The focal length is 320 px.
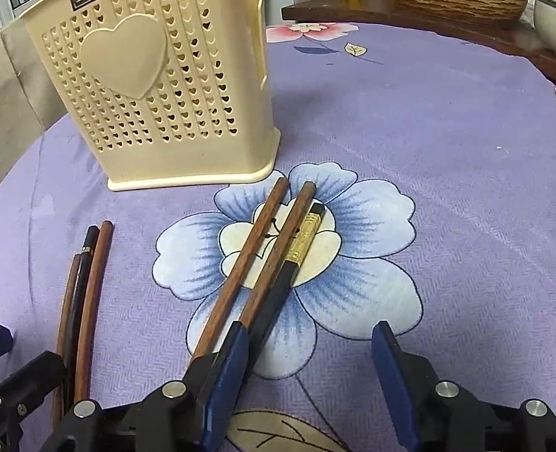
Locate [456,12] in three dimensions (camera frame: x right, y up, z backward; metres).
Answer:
(0.366, 0.473, -0.485)

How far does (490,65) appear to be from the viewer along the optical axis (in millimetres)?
300

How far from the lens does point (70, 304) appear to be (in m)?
0.152

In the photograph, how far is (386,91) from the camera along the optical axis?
0.861ft

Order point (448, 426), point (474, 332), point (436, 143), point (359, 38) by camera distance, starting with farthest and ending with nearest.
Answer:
point (359, 38), point (436, 143), point (474, 332), point (448, 426)

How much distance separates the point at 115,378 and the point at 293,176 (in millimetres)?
153

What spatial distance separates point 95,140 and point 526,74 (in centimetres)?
45.7

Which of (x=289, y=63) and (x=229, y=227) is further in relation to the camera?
(x=289, y=63)

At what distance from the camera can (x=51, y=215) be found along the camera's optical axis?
8.56 inches

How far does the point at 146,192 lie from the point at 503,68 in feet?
1.377

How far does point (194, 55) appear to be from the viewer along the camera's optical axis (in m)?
0.139

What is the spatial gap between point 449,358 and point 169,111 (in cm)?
18.8

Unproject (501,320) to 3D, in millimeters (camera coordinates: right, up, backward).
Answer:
(100, -42, -111)

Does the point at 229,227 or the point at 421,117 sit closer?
the point at 229,227

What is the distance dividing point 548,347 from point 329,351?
0.338ft

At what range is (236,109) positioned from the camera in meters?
0.164

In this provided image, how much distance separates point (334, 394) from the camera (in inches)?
4.33

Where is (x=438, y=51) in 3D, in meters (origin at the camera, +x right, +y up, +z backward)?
(0.207, 0.240, -0.338)

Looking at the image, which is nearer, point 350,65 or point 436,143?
point 436,143

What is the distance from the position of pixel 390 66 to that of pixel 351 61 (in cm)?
4.5

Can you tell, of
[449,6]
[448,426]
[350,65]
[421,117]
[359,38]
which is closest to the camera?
[448,426]

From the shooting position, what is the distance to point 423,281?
0.134 meters

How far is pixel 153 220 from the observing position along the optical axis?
191 mm
